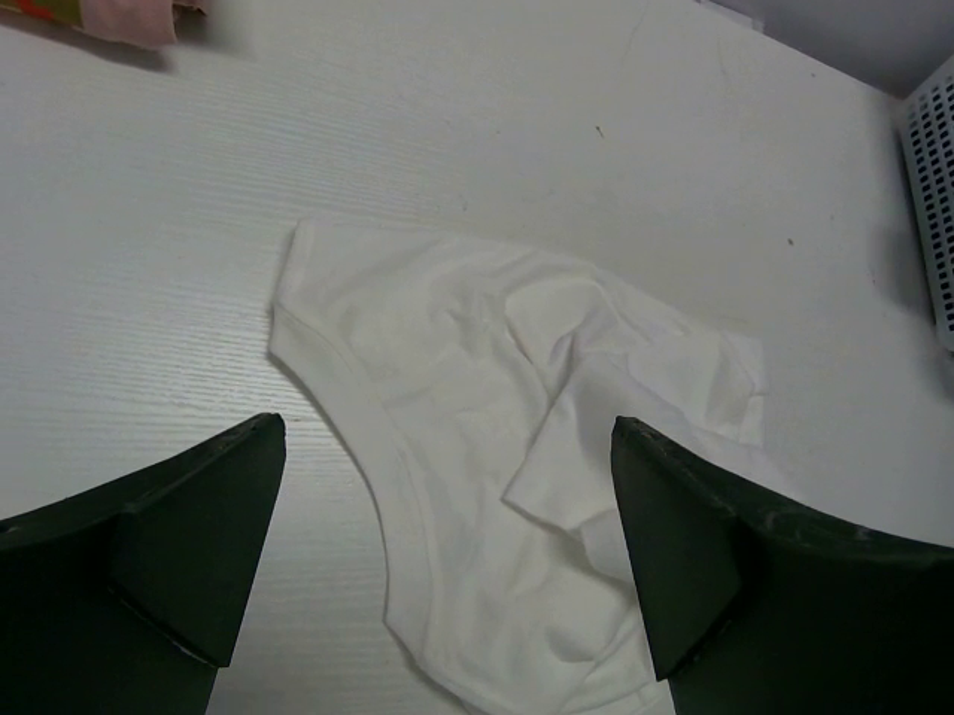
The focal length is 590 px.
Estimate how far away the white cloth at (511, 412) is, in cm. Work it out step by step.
True span ≈ 25.5 cm
Edges: (402, 642), (583, 263)
Span in pixels = √((583 − 402)² + (642 − 263)²) = 420 px
Depth = focal length × true span / span in pixels = 590 × 25.5 / 420 = 35.8 cm
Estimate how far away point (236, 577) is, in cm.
12.0
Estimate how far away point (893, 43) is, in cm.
59.8
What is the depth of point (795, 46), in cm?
60.4
